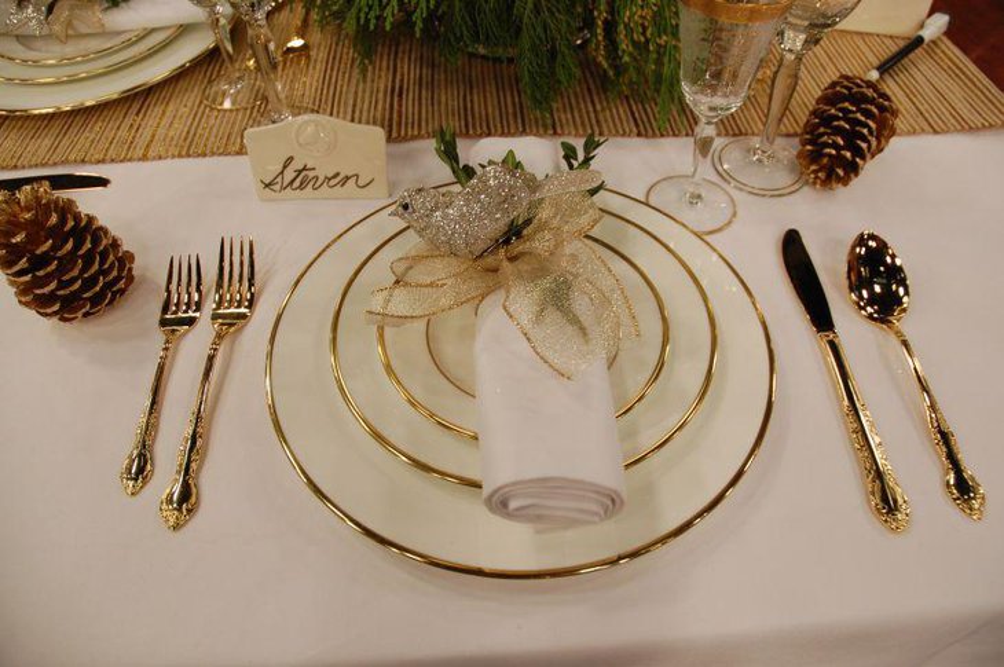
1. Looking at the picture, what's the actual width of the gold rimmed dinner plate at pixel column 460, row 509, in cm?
Probably around 25.0 cm.
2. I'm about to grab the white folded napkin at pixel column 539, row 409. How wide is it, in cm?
Around 6.3 cm, I'd say.
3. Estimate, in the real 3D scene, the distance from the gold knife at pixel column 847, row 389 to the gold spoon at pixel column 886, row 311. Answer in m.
Roughly 0.071 m in a straight line.
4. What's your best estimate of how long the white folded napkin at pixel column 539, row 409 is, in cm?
It's about 18.4 cm long.
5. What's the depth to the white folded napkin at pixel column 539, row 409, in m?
The white folded napkin at pixel column 539, row 409 sits about 0.373 m away.
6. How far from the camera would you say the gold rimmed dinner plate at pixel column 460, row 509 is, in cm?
Estimated at 38.5 cm.
